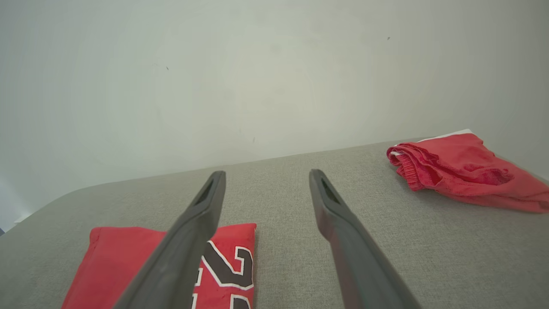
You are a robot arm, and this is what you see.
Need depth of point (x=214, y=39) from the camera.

About 54.4 cm.

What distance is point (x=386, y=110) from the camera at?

About 58.1 cm.

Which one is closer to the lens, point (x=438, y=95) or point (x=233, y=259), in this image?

Point (x=233, y=259).

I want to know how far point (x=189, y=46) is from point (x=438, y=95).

About 67.9 cm.

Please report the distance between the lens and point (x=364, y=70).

About 54.4 cm.

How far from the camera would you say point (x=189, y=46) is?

About 55.6 cm.

